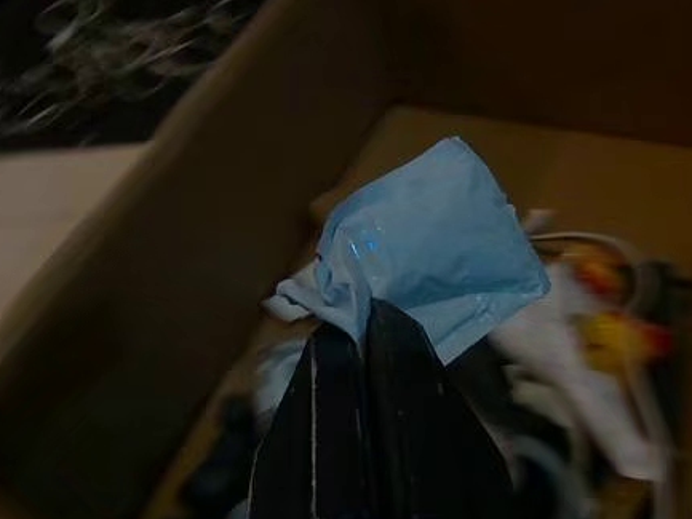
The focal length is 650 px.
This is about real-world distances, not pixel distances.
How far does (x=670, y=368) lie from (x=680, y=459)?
6.3 centimetres

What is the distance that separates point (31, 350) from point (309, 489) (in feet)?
0.94

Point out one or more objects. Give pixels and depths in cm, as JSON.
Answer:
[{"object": "crumpled pale blue tissue", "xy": [429, 253], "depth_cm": 12.1}]

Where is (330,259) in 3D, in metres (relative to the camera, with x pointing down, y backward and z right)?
(0.000, -0.121, -0.003)

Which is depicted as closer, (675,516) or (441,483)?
(441,483)

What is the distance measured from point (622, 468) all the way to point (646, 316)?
0.332ft

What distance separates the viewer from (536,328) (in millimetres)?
356

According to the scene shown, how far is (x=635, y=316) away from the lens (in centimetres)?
36.4

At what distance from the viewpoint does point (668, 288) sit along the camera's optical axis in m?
0.40

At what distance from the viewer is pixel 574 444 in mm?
326

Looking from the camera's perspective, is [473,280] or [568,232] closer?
[473,280]

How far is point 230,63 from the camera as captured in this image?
403mm

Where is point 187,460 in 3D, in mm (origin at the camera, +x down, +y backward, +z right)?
(135, -432, -107)

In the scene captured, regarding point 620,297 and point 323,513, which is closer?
point 323,513

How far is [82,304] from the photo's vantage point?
0.33m

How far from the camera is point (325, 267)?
0.392ft

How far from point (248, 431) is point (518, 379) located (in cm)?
16.8

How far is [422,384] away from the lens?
0.08m
